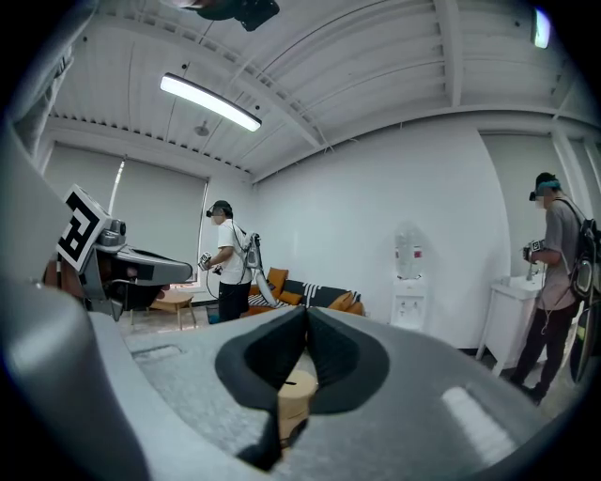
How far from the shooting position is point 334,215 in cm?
191.6

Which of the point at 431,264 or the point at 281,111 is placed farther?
the point at 281,111

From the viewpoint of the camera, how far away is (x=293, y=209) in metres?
2.44

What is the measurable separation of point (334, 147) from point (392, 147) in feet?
2.93

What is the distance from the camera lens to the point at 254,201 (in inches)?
130.80

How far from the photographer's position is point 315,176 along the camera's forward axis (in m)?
2.23

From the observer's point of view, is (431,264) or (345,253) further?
(345,253)

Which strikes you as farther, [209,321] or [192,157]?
[192,157]

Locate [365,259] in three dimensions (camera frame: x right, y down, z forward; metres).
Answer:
(0.739, 0.302, 1.573)

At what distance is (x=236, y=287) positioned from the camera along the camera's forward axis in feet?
3.78

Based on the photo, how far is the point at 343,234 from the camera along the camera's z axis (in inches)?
70.86

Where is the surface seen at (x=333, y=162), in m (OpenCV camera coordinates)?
(0.475, -1.116, 2.023)

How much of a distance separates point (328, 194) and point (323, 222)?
413mm

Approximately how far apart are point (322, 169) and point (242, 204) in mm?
1983

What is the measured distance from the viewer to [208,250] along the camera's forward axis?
252.8 cm

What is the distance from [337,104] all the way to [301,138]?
2.705 feet

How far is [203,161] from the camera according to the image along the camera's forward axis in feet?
7.40
